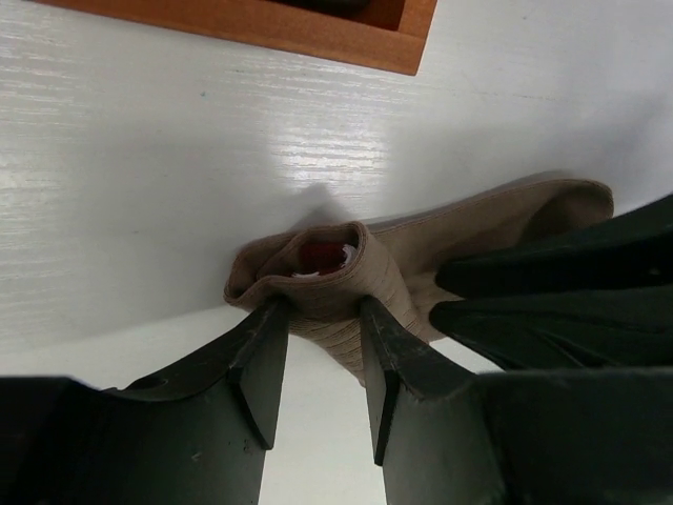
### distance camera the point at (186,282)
roughly 5.5in

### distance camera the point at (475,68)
roughly 5.5in

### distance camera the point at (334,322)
roughly 6.1in

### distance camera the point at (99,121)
roughly 4.1in

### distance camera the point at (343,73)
roughly 4.8in

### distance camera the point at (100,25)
roughly 3.7in

